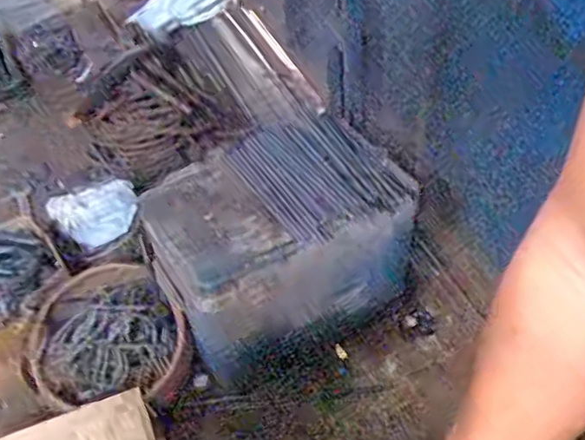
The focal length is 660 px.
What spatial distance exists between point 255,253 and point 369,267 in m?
0.282

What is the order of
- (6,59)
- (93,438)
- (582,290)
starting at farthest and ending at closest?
(6,59)
(93,438)
(582,290)

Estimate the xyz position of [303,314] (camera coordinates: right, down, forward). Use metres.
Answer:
(0.021, 0.186, 1.301)

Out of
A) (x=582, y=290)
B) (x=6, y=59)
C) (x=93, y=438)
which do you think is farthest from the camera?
(x=6, y=59)

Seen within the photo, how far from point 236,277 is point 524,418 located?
0.814 metres

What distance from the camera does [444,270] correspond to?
146.0 centimetres

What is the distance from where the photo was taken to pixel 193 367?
1306 millimetres

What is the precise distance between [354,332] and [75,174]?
3.598ft

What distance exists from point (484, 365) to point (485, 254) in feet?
3.768

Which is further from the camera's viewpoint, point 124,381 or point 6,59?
point 6,59

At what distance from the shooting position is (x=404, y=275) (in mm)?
1413

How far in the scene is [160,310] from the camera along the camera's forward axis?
133.8cm

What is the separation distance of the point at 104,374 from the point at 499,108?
0.923 meters

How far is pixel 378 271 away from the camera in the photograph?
1.369m

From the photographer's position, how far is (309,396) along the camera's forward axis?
4.547 feet

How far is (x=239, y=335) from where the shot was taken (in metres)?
1.243

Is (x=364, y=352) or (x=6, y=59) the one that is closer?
(x=364, y=352)

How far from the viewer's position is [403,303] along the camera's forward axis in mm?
1436

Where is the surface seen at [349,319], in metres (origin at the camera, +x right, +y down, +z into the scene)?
(0.119, 0.209, 1.377)

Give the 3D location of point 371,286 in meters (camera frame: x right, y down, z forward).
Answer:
(0.166, 0.139, 1.374)

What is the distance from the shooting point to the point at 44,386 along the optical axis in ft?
4.135

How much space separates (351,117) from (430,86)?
0.218 m

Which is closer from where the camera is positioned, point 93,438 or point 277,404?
point 93,438
